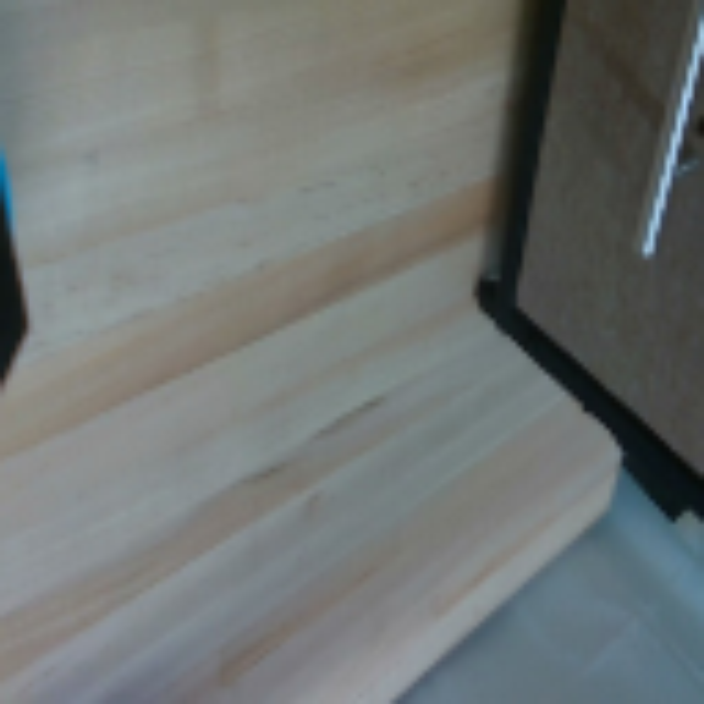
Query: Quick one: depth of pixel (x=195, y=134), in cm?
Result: 35.0 cm
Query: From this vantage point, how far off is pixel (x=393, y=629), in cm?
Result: 64.5 cm
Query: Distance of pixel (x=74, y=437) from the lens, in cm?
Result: 36.7 cm
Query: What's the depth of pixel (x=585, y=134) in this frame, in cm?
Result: 44.9 cm
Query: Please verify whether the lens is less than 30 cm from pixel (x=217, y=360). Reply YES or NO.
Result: NO
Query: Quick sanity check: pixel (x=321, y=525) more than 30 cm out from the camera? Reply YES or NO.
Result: YES
